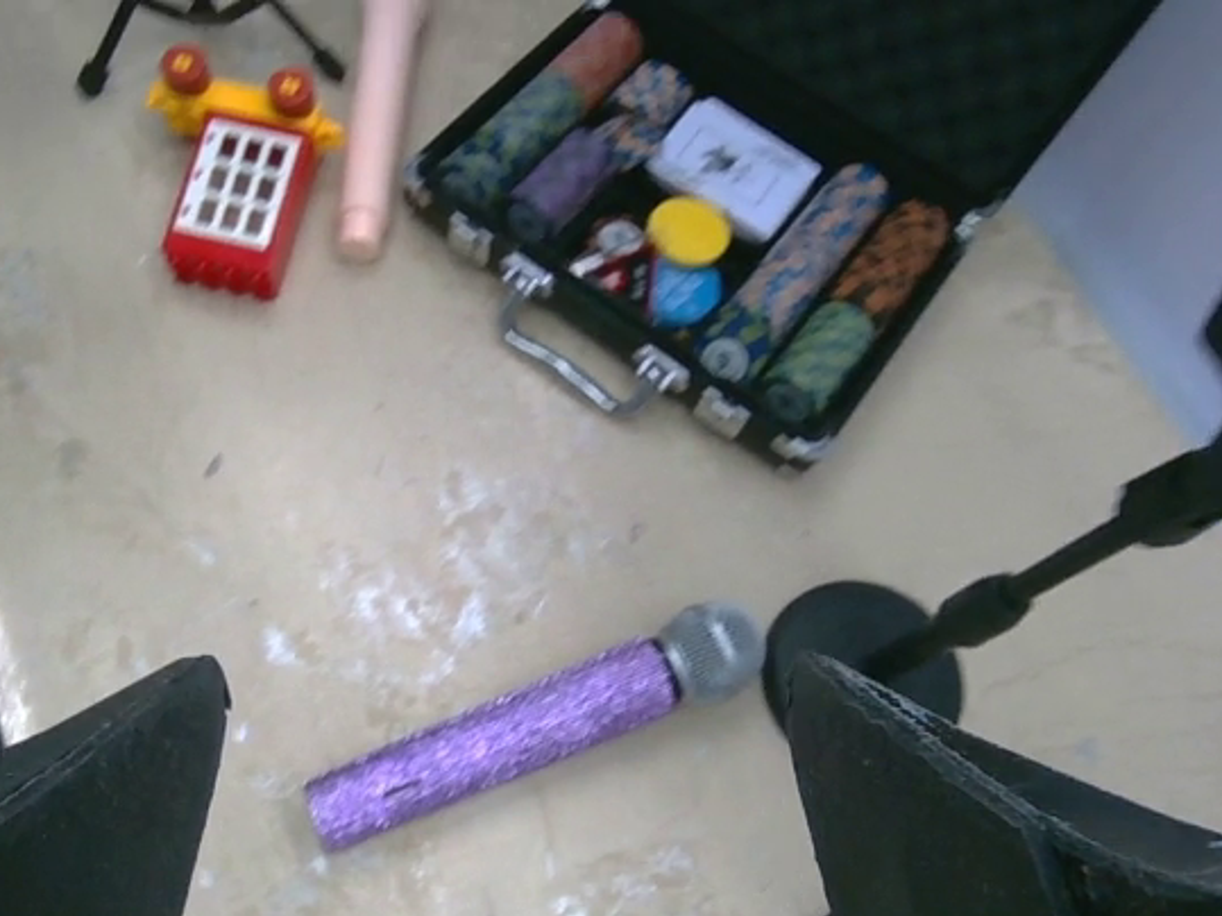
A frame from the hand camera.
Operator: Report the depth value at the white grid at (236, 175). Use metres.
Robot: The camera is 0.567 m from the white grid at (236, 175).
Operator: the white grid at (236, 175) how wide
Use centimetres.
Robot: The white grid at (236, 175): about 5.6 cm.
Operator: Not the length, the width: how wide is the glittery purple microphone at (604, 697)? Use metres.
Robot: Just about 0.038 m.
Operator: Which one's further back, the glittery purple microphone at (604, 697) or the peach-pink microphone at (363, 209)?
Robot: The peach-pink microphone sits farther back.
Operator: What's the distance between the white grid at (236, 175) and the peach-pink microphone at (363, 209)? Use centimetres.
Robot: I get 7.4 cm.
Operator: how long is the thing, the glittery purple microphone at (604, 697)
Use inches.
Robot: Roughly 9.2 in at its longest.
